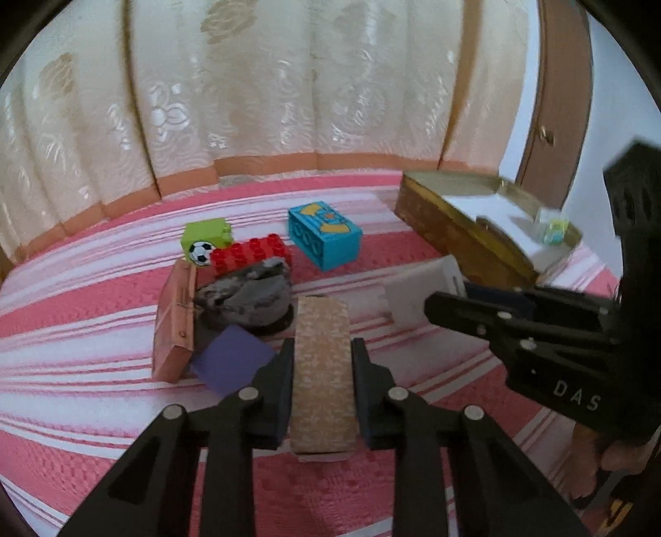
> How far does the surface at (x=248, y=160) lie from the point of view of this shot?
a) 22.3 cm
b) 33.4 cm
b) 33.4 cm
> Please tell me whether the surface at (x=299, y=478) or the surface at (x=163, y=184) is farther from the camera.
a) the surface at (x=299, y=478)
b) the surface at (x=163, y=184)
b) the surface at (x=163, y=184)
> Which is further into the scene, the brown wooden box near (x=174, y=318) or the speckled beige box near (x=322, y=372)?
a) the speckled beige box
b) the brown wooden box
b) the brown wooden box
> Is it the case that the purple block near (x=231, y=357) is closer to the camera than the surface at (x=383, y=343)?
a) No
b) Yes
b) Yes
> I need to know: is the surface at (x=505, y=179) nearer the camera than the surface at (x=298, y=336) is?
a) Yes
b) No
b) No
